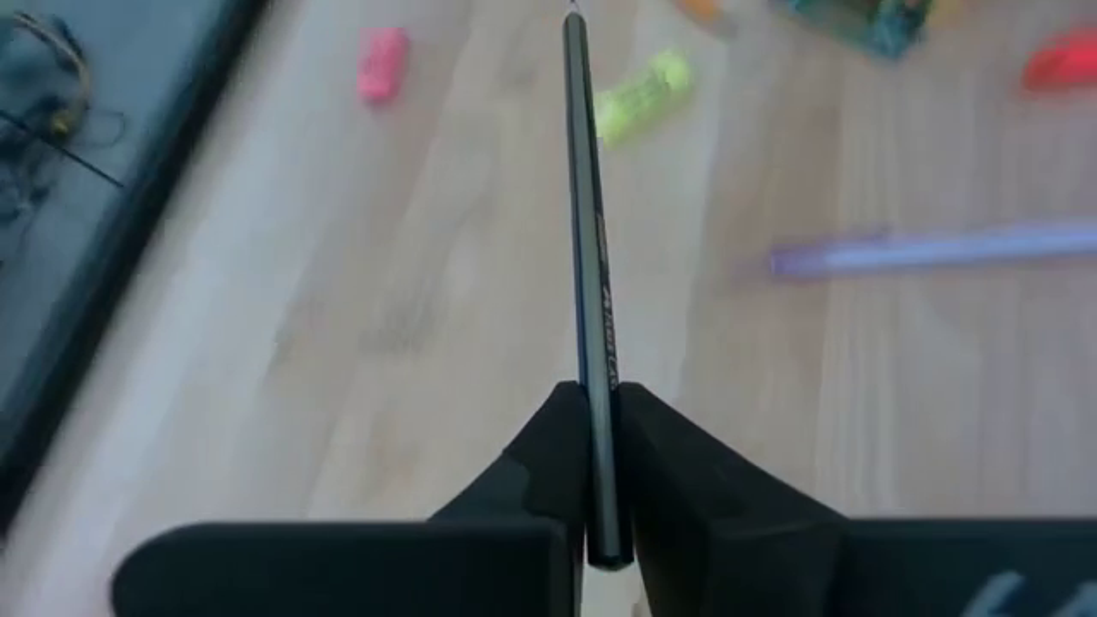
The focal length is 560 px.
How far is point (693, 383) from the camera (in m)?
0.200
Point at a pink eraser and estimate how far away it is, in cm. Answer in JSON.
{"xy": [381, 64], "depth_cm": 30.2}
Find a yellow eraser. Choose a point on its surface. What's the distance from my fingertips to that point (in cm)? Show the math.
Where the fingertips would meet: pixel (603, 410), depth ≈ 11.0 cm
Yellow eraser: pixel (638, 95), depth ≈ 24.6 cm
Forward = object depth − fingertip depth = 24.6 − 11.0 = 13.6 cm
Right of the fingertips ≈ 2.8 cm
Down from the fingertips ≈ -11.6 cm
Total distance = √(forward² + right² + down²) = √(13.6² + 2.8² + (-11.6)²) = 18.1 cm
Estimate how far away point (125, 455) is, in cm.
26.3
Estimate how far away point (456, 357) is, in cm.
23.1
